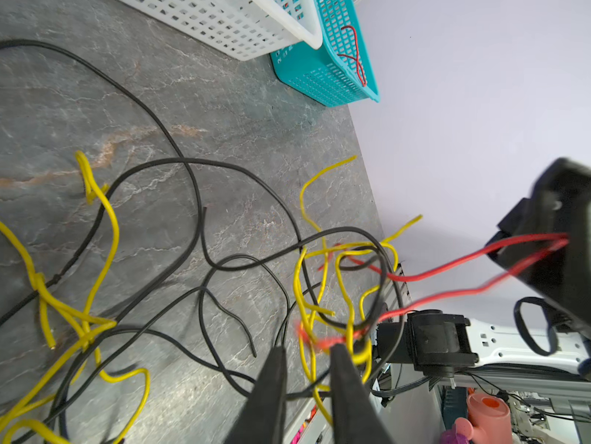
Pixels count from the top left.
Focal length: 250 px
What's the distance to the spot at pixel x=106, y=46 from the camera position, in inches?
about 8.0 inches
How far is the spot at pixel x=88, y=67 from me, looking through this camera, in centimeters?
about 19.0 centimeters
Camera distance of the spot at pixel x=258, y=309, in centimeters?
about 26.5 centimeters
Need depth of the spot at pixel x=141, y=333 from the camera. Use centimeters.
about 17.8 centimeters
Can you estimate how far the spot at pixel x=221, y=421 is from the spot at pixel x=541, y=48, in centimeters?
about 82.4 centimeters
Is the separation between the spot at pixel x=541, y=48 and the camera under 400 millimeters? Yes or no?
no
